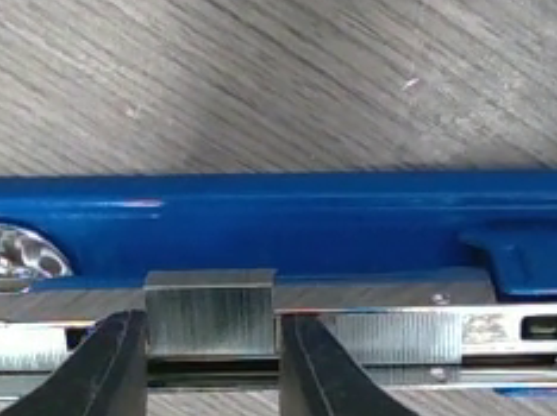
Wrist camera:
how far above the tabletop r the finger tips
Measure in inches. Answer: Roughly 1.2 in
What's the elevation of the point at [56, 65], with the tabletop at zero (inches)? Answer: Roughly 0.0 in
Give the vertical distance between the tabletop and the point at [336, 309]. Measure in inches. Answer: Roughly 1.1 in
